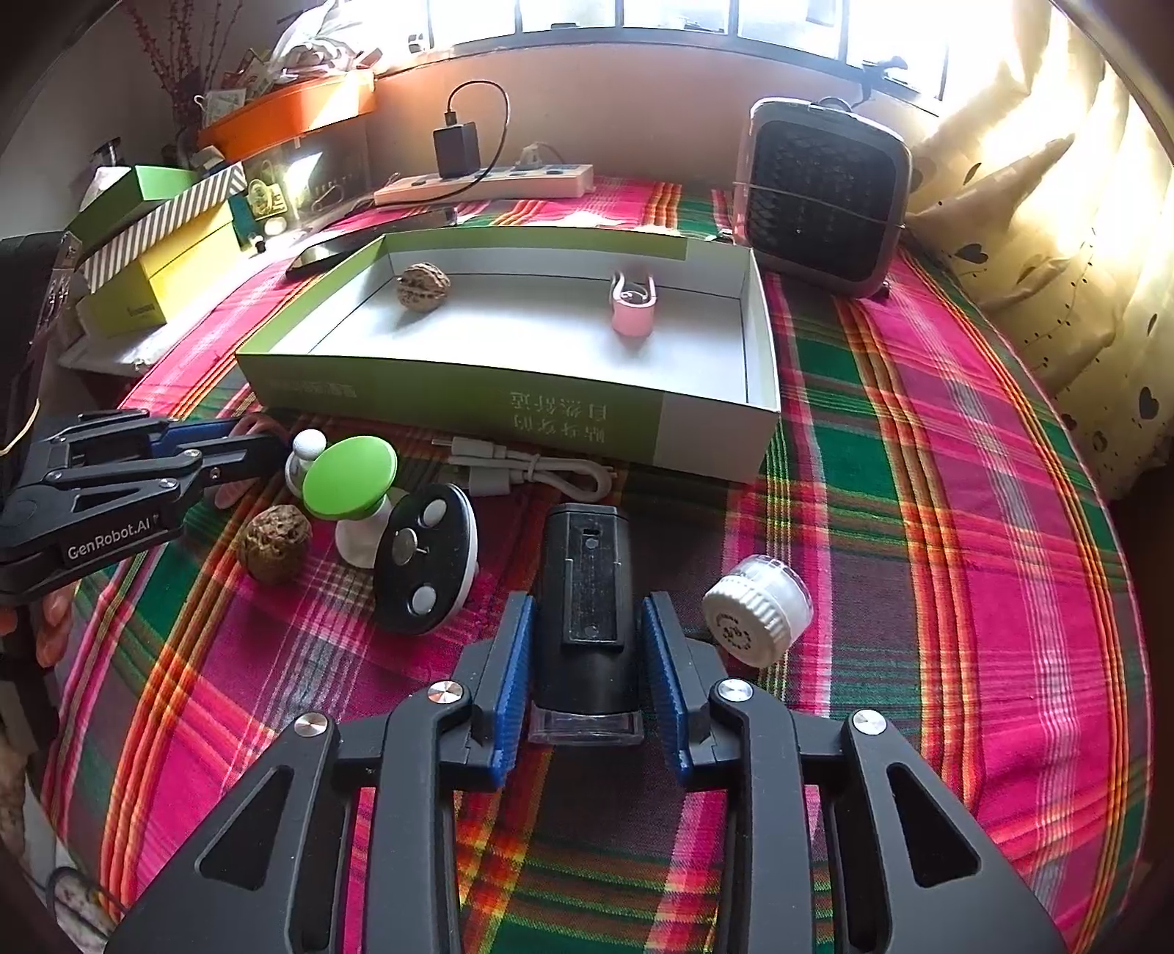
- Let's figure out how wide the black lighter at column 585, row 700 is. Give it in m.
- approx. 0.024 m
- how far apart the plaid cloth at column 931, row 501 and the box at column 478, row 372
Give it in m.
- approx. 0.187 m
- Judging from the image, how far is the black lighter at column 585, row 700 from the walnut at column 275, row 541? Give it in m.
- approx. 0.107 m
